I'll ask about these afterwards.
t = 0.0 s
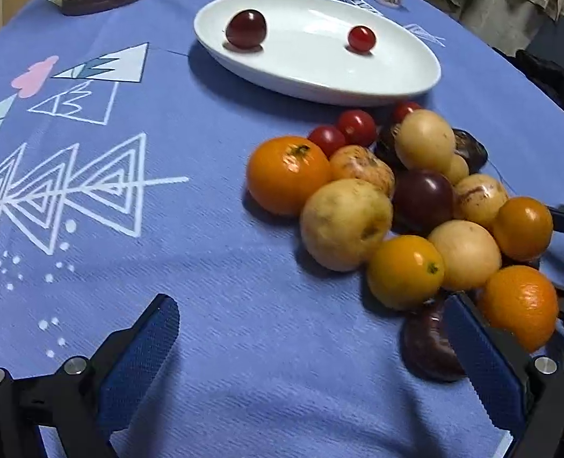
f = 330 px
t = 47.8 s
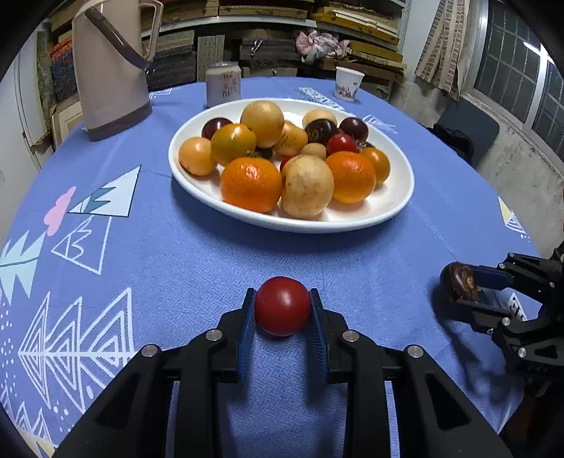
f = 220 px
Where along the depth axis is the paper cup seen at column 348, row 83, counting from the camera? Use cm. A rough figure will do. 41 cm
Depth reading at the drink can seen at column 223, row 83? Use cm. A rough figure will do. 29 cm
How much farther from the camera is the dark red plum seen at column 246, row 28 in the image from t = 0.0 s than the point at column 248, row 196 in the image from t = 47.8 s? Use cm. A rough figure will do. 13 cm
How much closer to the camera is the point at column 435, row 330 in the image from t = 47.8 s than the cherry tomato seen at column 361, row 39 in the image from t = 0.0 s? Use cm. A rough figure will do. 18 cm
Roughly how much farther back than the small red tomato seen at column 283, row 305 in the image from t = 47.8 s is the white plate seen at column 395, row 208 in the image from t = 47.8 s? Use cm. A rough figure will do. 5 cm
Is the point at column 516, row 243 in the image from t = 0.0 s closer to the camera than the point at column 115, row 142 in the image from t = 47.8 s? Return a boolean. True
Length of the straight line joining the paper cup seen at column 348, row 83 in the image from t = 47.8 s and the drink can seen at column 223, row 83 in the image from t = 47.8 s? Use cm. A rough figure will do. 31 cm
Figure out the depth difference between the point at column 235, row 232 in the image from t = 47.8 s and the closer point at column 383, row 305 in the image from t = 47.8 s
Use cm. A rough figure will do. 3 cm
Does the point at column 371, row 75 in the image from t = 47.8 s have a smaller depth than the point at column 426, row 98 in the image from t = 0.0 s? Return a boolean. False
